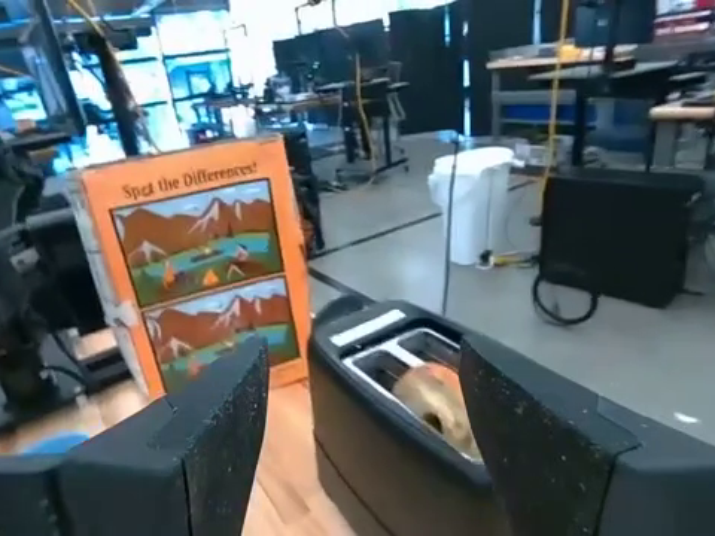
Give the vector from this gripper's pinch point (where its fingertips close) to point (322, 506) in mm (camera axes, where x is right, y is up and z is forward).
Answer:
(-35, -198, 325)

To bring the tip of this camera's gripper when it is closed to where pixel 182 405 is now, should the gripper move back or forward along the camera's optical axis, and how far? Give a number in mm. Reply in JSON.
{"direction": "back", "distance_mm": 41}

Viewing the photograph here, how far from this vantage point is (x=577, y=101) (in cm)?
302.8

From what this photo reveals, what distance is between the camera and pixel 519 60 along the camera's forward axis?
437.4 centimetres

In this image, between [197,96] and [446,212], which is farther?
[197,96]

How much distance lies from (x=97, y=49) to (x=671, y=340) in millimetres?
2260

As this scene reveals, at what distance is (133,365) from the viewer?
52.6cm

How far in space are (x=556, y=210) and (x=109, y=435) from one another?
246.7 cm

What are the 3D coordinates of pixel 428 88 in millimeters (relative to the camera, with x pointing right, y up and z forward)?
(773, 1996, 5442)

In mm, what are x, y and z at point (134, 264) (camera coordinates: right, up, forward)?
(-231, 4, 483)

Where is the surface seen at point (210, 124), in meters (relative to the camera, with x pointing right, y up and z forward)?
(-1.574, 1.534, 5.058)

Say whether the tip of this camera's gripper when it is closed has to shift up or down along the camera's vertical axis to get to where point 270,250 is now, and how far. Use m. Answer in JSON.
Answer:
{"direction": "up", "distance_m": 0.038}

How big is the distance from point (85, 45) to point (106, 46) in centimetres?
5.2

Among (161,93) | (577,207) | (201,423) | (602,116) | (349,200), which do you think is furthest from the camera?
(161,93)

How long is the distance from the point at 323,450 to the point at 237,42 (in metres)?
5.34

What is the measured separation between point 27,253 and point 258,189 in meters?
0.23

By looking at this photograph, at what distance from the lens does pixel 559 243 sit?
2.37 meters

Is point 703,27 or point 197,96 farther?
point 197,96

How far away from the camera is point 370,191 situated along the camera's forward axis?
4.60 metres

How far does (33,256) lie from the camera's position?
421mm

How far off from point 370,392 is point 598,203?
7.158 feet

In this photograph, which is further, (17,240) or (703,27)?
(703,27)

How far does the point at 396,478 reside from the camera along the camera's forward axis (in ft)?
1.06

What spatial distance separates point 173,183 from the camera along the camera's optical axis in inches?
18.63

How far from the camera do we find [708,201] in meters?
2.32

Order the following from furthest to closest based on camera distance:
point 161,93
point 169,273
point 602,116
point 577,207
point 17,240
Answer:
point 161,93
point 602,116
point 577,207
point 169,273
point 17,240

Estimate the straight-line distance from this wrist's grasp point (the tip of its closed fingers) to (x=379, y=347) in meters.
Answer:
0.29
